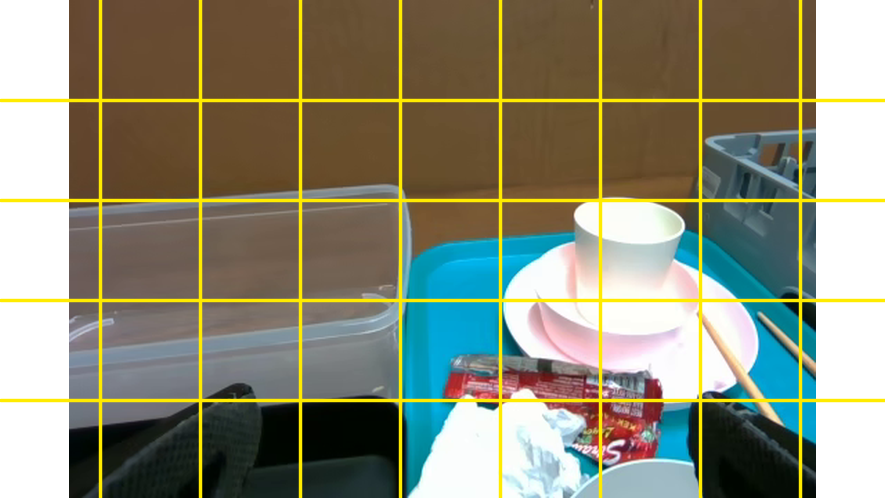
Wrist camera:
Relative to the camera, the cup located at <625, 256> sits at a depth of 30 centimeters.
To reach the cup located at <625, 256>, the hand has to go right.
